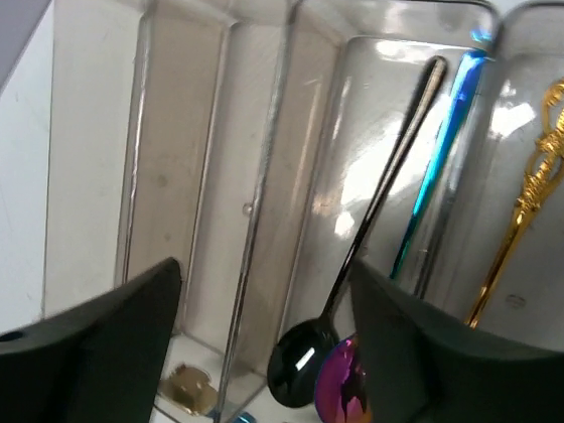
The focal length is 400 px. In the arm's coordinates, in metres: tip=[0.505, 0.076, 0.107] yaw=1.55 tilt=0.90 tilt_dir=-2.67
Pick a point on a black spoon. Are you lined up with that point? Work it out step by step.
Black spoon: at (302, 364)
Spot straight below the gripper: (350, 237)
Offset right in the image: about -0.019 m
Offset up in the image: about -0.074 m
Image right, in the arm's axes = (cos(yaw), sin(yaw)) = (cos(1.55), sin(1.55)) = (0.021, 1.000)
Image up, in the arm's axes = (-sin(yaw), cos(yaw)) = (-1.000, 0.021)
Move = offset right * image right + offset up * image up = -0.019 * (0.021, 1.000) + (-0.074) * (-1.000, 0.021) = (0.074, -0.021) m
Target = tip + move = (0.505, 0.076) + (0.074, -0.021) = (0.579, 0.055) m
Length of the move = sqrt(0.074^2 + (-0.021)^2) = 0.077 m
Lined up (within 0.02 m)? 0.077 >= 0.02, so no
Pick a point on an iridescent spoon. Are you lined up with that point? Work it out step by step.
Iridescent spoon: at (341, 395)
Spot straight below the gripper: (350, 237)
Offset right in the image: about 0.007 m (measured in the arm's xy plane; from this camera angle, the point appears left of the landing spot)
Offset up in the image: about -0.083 m
Image right, in the arm's axes = (cos(yaw), sin(yaw)) = (cos(1.55), sin(1.55)) = (0.021, 1.000)
Image up, in the arm's axes = (-sin(yaw), cos(yaw)) = (-1.000, 0.021)
Move = offset right * image right + offset up * image up = 0.007 * (0.021, 1.000) + (-0.083) * (-1.000, 0.021) = (0.083, 0.005) m
Target = tip + move = (0.505, 0.076) + (0.083, 0.005) = (0.588, 0.081) m
Length of the move = sqrt(0.083^2 + 0.005^2) = 0.083 m
Lined up (within 0.02 m)? 0.083 >= 0.02, so no
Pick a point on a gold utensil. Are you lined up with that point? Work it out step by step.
Gold utensil: at (523, 209)
Spot straight below the gripper: (350, 237)
Offset right in the image: about 0.084 m
Offset up in the image: about 0.020 m
Image right, in the arm's axes = (cos(yaw), sin(yaw)) = (cos(1.55), sin(1.55)) = (0.021, 1.000)
Image up, in the arm's axes = (-sin(yaw), cos(yaw)) = (-1.000, 0.021)
Move = offset right * image right + offset up * image up = 0.084 * (0.021, 1.000) + 0.020 * (-1.000, 0.021) = (-0.018, 0.084) m
Target = tip + move = (0.505, 0.076) + (-0.018, 0.084) = (0.487, 0.160) m
Length of the move = sqrt((-0.018)^2 + 0.084^2) = 0.086 m
Lined up (within 0.02 m)? 0.086 >= 0.02, so no
